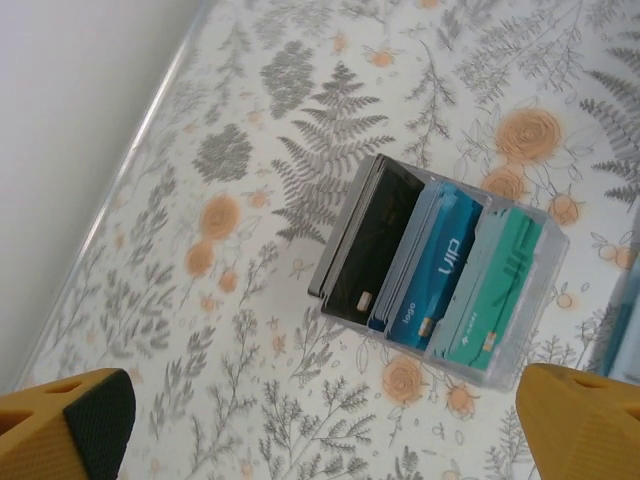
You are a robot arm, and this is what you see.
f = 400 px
Question: In a selfie-style mirrored version of this photo, is the card rack at pixel (478,342) on the left side?
Answer: yes

Question: Should a planner that only sees the left half of the picture be able to grasp the card rack at pixel (478,342)?
Answer: no

